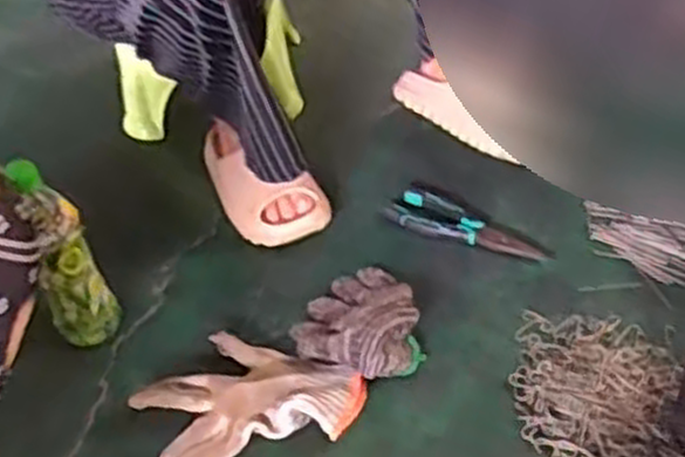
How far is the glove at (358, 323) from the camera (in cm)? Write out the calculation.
Opposite edges: (292, 327), (416, 327)
Real span across the line of sight ≈ 12.7 cm
Span in the image = 416 - 292 = 124 px
Focal length ≈ 910 px
Distance from the camera = focal length * real span / span in the image = 910 * 12.7 / 124 = 93.2 cm
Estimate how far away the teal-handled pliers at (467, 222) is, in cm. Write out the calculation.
Opposite edges: (387, 206), (553, 255)
Real span across the line of sight ≈ 19.6 cm
Span in the image = sqrt((553 - 387)^2 + (255 - 206)^2) = 173 px
Distance from the camera = focal length * real span / span in the image = 910 * 19.6 / 173 = 103.1 cm
